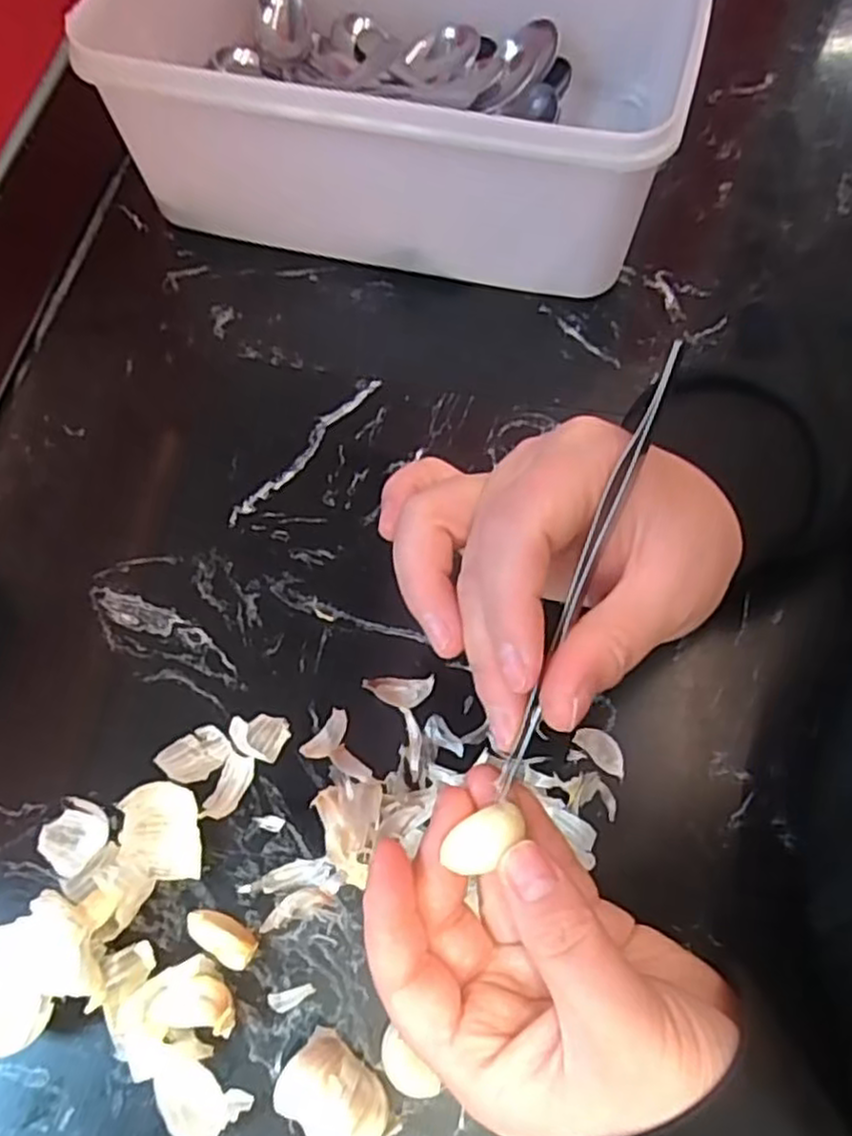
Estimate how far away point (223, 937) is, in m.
0.29
